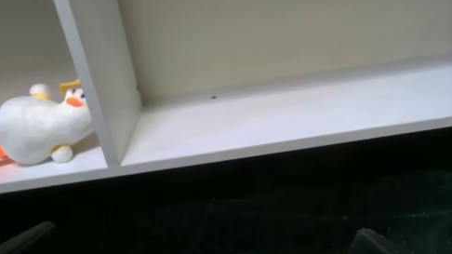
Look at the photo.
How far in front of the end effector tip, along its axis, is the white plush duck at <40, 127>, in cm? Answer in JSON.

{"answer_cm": 22.3}

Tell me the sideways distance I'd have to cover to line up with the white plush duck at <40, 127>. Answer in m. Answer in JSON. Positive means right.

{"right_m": -0.187}

